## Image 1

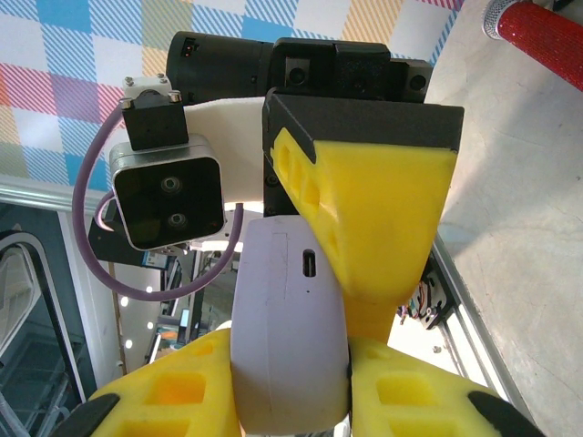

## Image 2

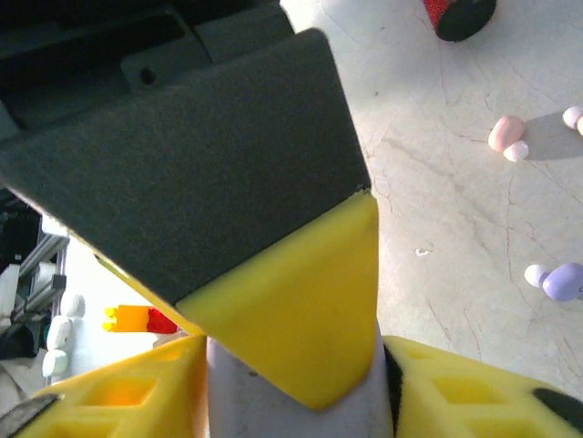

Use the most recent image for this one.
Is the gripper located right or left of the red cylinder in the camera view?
left
